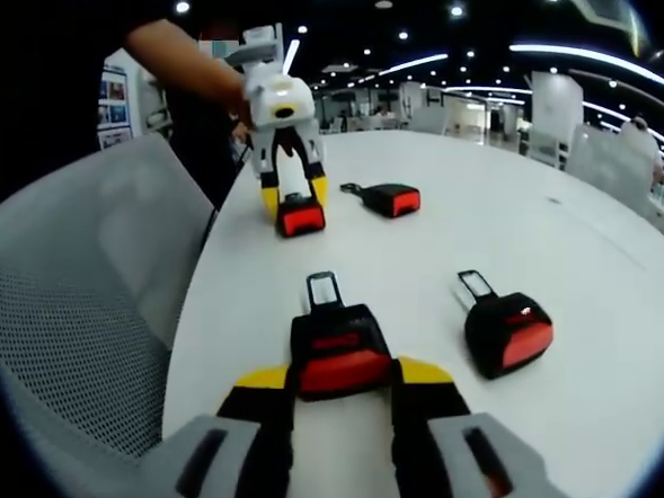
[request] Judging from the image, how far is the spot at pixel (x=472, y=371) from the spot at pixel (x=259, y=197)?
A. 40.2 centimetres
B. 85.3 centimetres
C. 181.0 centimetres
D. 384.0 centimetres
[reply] A. 40.2 centimetres
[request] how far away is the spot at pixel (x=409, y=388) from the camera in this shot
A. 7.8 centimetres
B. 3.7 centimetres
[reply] A. 7.8 centimetres
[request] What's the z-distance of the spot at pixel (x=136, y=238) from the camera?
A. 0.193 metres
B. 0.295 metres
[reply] A. 0.193 metres
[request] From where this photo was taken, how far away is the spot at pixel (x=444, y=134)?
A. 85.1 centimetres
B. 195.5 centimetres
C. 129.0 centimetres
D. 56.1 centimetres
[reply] C. 129.0 centimetres
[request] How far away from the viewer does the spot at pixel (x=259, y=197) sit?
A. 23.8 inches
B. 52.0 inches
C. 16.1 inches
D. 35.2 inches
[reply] C. 16.1 inches
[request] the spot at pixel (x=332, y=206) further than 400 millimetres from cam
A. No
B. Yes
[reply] A. No
